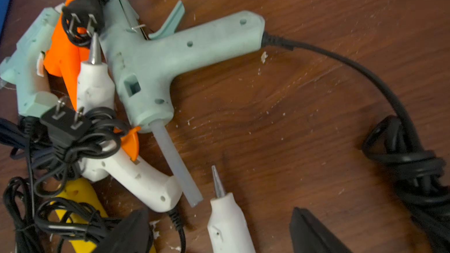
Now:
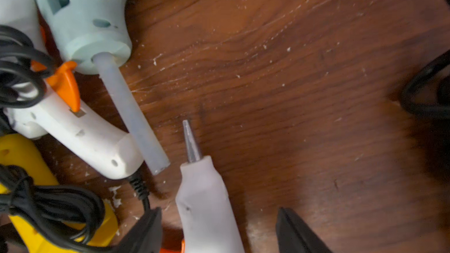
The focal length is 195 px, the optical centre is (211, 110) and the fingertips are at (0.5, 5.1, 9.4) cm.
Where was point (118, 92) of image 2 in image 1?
[166, 146]
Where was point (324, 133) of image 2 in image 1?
[314, 173]
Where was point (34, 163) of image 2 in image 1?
[94, 201]
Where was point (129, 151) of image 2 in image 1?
[173, 189]
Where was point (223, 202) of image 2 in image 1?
[243, 229]
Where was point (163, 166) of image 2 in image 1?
[199, 200]
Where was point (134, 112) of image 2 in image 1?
[177, 160]
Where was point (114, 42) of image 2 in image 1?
[166, 112]
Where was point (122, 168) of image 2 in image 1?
[168, 203]
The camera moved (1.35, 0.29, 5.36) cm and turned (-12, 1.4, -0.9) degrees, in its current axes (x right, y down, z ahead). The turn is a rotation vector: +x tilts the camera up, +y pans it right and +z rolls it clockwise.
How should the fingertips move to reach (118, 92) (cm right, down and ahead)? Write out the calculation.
In image 1: (166, 146)
Lens distortion: small
Without the rotation = (166, 146) rotated by (12, -1.4, 0.9) degrees = (161, 104)
Parallax in x = 161 - 118 = 43 px
Pixels from centre = 161 - 211 = -50 px
Depth = (focal length · move right - pixels from centre · move ahead) / parallax = (195 · 1.35 - (-50) · 5.36) / 43 = (263.25 - (-268)) / 43 = 531.25 / 43 = 12.4 cm
Right of the camera = (x - centre x) · depth / focal length = (118 - 211) · 12.4 / 195 = -5.9 cm
Down from the camera = (y - centre y) · depth / focal length = (92 - 110) · 12.4 / 195 = -1.1 cm
Offset = (right, down, depth) - fingertips = (-5.9, -1.1, 12.4) - (0.5, 5.1, 9.4) = (-6.4, -6.2, 3.0) cm
Between the fingers? no
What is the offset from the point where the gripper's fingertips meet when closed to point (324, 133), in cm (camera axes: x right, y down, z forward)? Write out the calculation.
In image 1: (314, 173)
Lens distortion: small
Without the rotation = (314, 173) rotated by (12, -1.4, 0.9) degrees = (303, 131)
Parallax in x = 303 - 324 = -21 px
Pixels from centre = 303 - 211 = 92 px
Depth = (focal length · move right - pixels from centre · move ahead) / parallax = (195 · 1.35 - 92 · 5.36) / (-21) = (263.25 - 493.12) / (-21) = -229.87 / (-21) = 10.9 cm
Right of the camera = (x - centre x) · depth / focal length = (324 - 211) · 10.9 / 195 = 6.3 cm
Down from the camera = (y - centre y) · depth / focal length = (133 - 110) · 10.9 / 195 = 1.3 cm
Offset = (right, down, depth) - fingertips = (6.3, 1.3, 10.9) - (0.5, 5.1, 9.4) = (5.8, -3.8, 1.5) cm
Between the fingers? no
